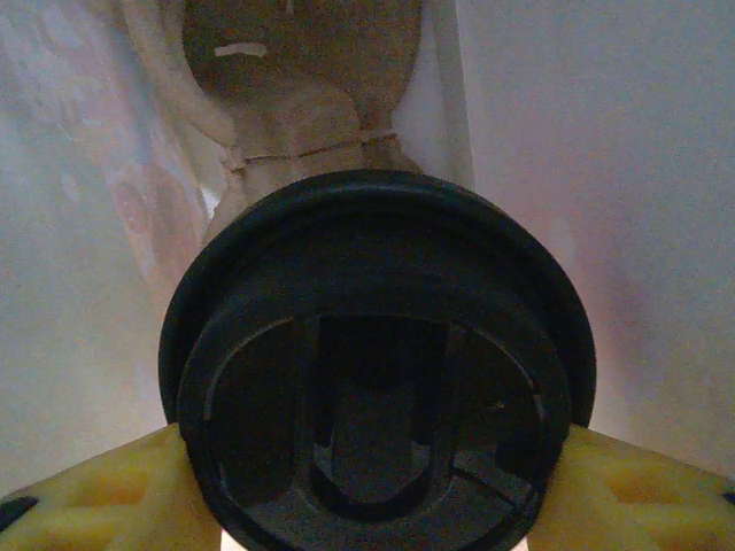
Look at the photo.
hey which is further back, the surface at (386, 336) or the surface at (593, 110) The surface at (593, 110).
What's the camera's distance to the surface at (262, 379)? 7.6 centimeters.
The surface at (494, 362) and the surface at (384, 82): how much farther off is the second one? 10.0 centimeters.
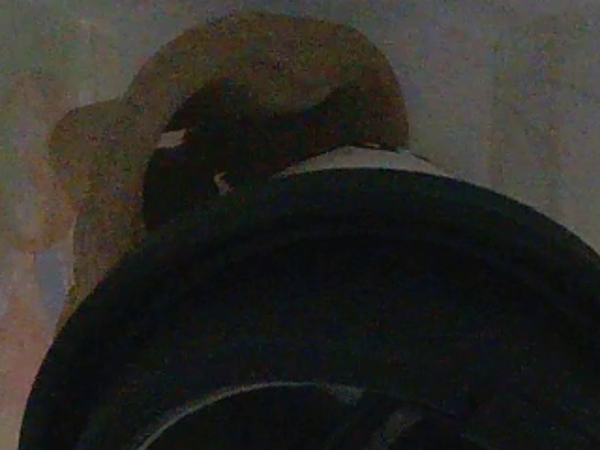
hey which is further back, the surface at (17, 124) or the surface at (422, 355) The surface at (17, 124).
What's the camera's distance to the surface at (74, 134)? 20.4 centimeters.
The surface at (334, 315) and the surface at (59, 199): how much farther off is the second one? 14.0 centimeters.
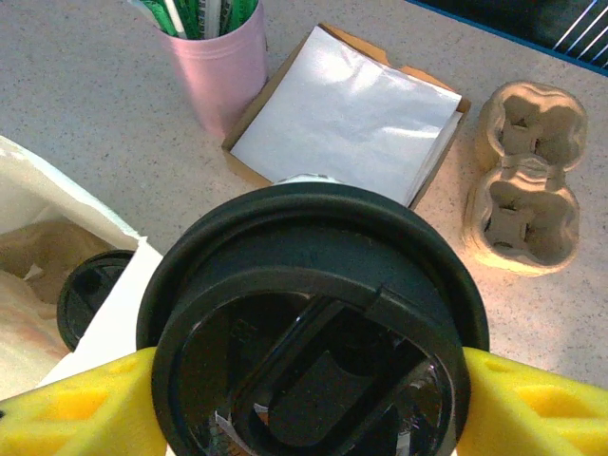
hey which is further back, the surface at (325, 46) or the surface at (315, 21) The surface at (315, 21).
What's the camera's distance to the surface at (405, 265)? 8.0 centimeters.
